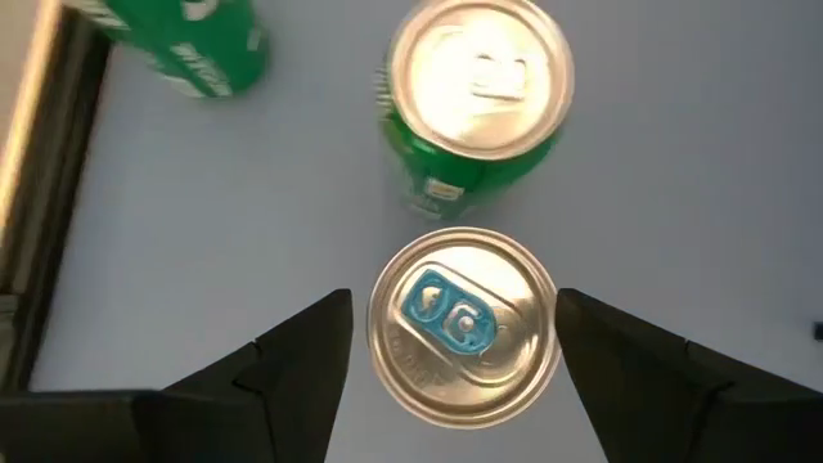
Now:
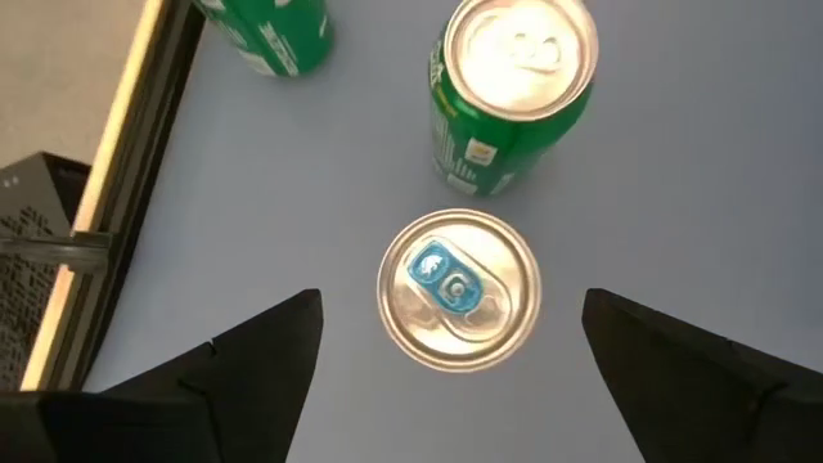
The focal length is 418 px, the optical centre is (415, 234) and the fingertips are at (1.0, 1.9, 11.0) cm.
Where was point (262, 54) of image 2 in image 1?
[183, 76]
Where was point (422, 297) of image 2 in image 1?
[424, 341]
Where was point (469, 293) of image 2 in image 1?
[480, 327]
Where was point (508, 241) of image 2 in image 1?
[514, 257]
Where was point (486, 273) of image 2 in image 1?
[496, 299]
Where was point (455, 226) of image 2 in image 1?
[450, 249]
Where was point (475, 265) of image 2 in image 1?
[481, 292]
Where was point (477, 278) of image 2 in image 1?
[487, 307]
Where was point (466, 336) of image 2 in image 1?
[484, 380]
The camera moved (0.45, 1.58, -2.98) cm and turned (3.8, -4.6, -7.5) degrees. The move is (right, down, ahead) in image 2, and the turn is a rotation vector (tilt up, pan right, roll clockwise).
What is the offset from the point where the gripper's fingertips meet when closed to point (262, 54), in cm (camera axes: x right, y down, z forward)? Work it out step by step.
Same point in image 1: (183, 76)
Lens distortion: too large to triangulate
Estimated depth ~ 24.0 cm
Right of the camera ~ -8.9 cm
Down from the camera ~ -10.5 cm
From the fingertips = (right, down, depth) - fingertips = (-8.9, -10.5, 24.0) - (1.0, 1.9, 11.0) = (-9.9, -12.4, 13.0) cm
Between the fingers? no
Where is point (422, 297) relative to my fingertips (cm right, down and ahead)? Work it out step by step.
Same point in image 1: (424, 341)
Lens distortion: small
Corrected for the turn = (424, 341) rotated by (-3.8, 4.6, 7.5) degrees = (442, 374)
Parallax in y = 374 - 297 = 77 px
Pixels from centre = 374 - 234 = 140 px
Depth = (focal length * move down - pixels from centre * move ahead) / parallax = (418 * 1.58 - 140 * (-2.98)) / 77 = (660.44 - (-417.2)) / 77 = 1077.64 / 77 = 14.0 cm
Right of the camera = (x - centre x) * depth / focal length = (422 - 415) * 14.0 / 418 = 0.2 cm
Down from the camera = (y - centre y) * depth / focal length = (297 - 234) * 14.0 / 418 = 2.1 cm
From the fingertips = (right, down, depth) - fingertips = (0.2, 2.1, 14.0) - (1.0, 1.9, 11.0) = (-0.8, 0.2, 3.0) cm
Between the fingers? no
